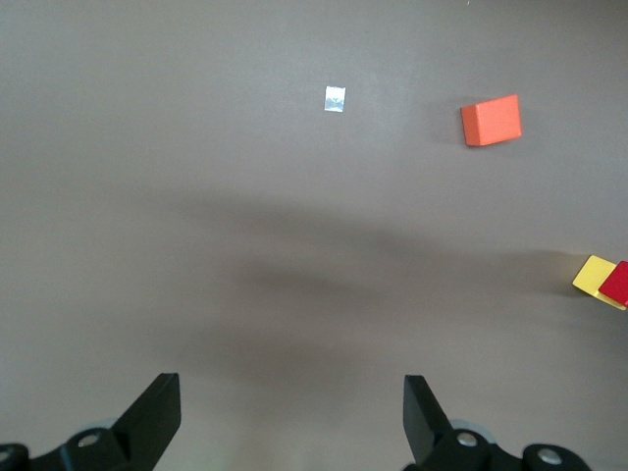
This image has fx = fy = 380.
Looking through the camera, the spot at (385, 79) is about 48.0 cm away.
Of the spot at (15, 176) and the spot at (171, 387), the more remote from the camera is the spot at (15, 176).
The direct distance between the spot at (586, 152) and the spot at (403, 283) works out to 29.8 cm.
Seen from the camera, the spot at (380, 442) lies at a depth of 61.9 cm.
